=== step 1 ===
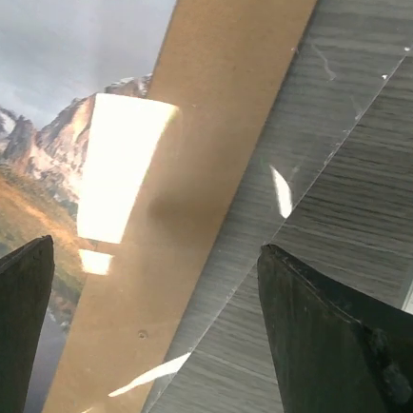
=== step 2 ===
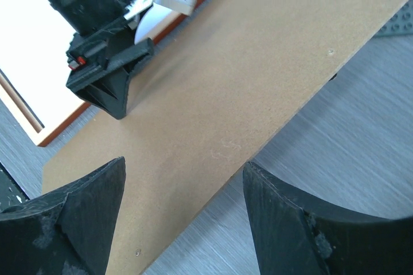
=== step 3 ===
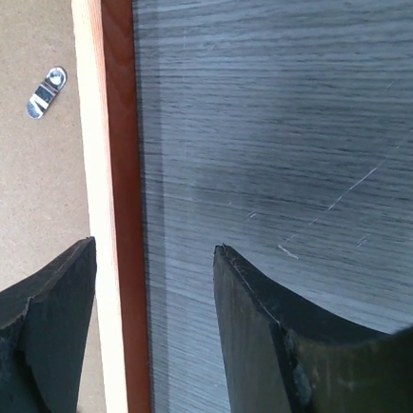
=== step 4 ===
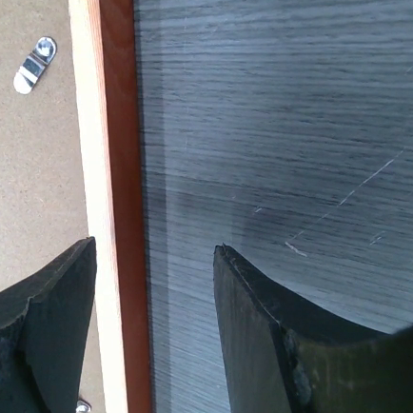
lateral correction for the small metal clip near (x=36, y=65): left by 5.0 centimeters
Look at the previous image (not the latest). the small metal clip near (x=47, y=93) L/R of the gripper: left
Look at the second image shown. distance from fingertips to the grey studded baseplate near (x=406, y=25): 41.6 centimeters
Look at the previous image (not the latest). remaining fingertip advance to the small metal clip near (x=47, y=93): 7.7 centimeters
